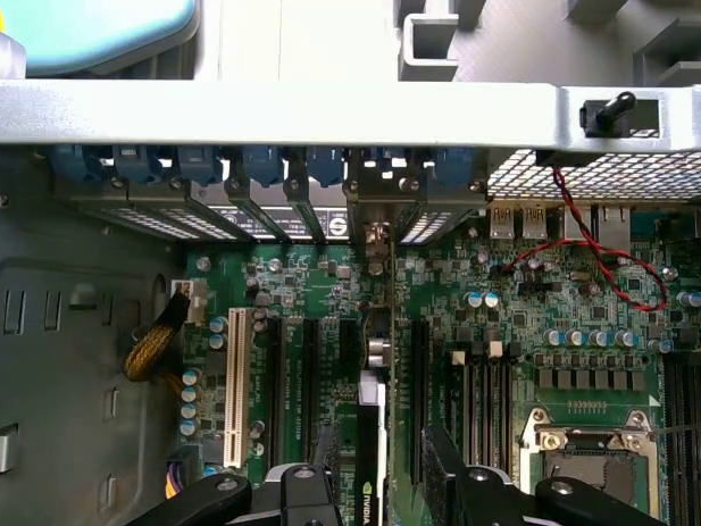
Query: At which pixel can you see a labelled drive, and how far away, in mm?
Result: Not in frame
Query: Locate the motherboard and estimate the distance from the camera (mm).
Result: (528, 299), 258 millimetres
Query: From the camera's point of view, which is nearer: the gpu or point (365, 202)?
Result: point (365, 202)
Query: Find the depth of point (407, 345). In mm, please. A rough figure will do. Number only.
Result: 256
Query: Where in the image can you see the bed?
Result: Not found
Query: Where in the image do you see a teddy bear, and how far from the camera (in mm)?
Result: No teddy bear in this image
